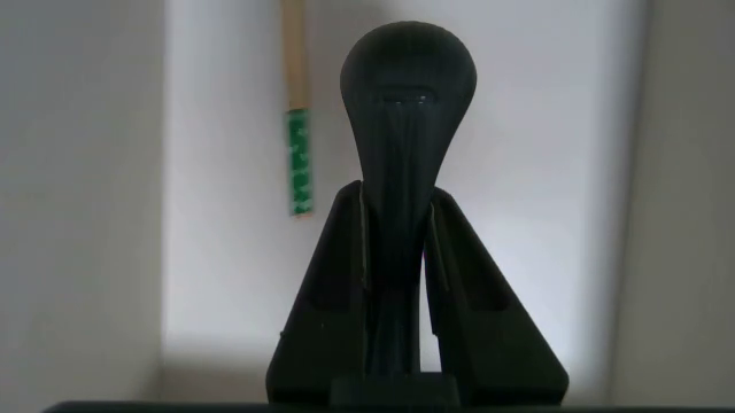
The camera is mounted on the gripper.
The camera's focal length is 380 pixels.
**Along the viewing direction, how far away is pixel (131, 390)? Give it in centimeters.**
Roughly 26.6 cm.

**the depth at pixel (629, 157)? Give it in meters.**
Roughly 0.250 m.

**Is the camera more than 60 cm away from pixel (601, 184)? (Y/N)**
N.

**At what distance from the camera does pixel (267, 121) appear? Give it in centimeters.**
Roughly 27.7 cm.

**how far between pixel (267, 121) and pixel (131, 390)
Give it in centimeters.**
Roughly 21.6 cm.

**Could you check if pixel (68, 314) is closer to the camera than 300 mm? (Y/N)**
Y.

